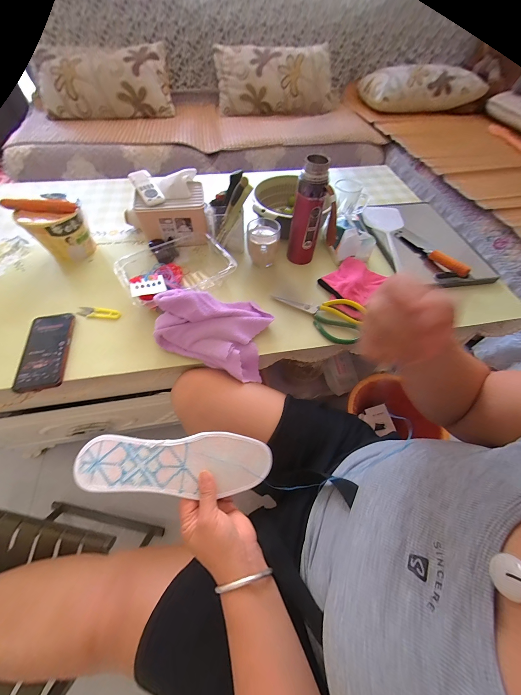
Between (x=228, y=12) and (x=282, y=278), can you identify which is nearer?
(x=282, y=278)

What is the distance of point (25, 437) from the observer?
0.633 meters

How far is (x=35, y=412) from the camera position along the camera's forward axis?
0.582 m

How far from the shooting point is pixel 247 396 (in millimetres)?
437

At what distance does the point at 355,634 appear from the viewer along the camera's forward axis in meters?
0.195

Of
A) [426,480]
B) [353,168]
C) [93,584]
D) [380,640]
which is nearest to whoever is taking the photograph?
[380,640]

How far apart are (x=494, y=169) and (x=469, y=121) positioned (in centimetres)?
78.7

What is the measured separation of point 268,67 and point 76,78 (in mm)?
957

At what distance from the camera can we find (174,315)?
44.3 centimetres

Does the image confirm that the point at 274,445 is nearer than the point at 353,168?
Yes

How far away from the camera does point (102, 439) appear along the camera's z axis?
0.321m

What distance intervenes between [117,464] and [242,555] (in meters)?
0.188

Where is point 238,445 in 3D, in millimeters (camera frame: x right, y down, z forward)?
(-32, 141, 351)

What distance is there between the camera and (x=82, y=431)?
632mm

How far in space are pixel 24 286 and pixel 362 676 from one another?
2.731 ft

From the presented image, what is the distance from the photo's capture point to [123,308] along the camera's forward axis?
532mm

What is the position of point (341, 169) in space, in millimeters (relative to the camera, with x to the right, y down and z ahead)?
(301, -662, 907)

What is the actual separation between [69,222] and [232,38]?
1655 millimetres

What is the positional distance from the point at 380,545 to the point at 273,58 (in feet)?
6.518

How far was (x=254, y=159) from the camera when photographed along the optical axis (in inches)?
47.73

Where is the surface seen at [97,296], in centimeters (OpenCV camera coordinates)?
(-37.9, -11.7, 56.8)

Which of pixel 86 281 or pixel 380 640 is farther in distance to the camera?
pixel 86 281

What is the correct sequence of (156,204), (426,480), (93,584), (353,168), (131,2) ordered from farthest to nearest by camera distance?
(131,2) → (353,168) → (156,204) → (93,584) → (426,480)
